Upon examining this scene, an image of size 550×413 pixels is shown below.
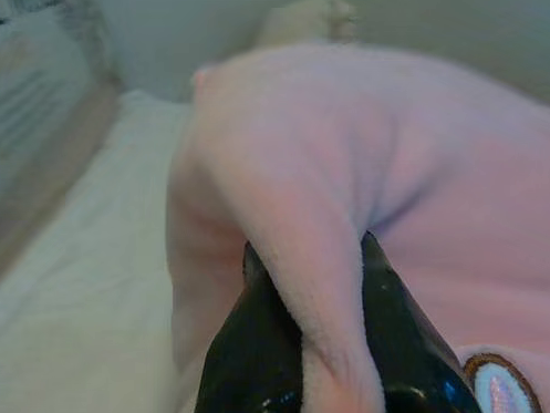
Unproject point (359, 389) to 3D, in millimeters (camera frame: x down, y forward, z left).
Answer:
(22, 55, -10)

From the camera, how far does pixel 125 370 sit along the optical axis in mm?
401

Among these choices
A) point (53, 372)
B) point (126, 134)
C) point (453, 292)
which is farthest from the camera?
point (126, 134)

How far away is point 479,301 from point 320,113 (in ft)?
0.186

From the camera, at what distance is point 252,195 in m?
0.071

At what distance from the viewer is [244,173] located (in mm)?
75

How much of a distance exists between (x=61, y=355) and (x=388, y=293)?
0.420m

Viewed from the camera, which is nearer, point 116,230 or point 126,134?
point 116,230

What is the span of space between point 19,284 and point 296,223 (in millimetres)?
508

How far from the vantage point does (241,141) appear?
3.23 inches

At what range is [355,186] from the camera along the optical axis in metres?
0.085

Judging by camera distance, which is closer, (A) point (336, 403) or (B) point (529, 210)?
(A) point (336, 403)

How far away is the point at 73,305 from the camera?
1.530 feet

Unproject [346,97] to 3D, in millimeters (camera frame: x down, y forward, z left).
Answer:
(-26, 108, -17)

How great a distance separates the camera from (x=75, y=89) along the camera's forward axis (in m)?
0.848

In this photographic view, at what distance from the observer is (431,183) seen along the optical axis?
109mm

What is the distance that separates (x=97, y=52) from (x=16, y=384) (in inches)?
32.46

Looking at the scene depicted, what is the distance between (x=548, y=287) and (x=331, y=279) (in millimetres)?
79

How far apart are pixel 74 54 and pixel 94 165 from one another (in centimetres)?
25.6

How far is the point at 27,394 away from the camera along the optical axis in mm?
371

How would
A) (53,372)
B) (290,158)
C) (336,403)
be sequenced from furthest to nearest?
(53,372) > (290,158) > (336,403)

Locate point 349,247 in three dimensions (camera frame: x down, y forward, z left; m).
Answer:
(0.006, 0.067, -0.011)

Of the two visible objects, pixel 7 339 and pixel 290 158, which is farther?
pixel 7 339
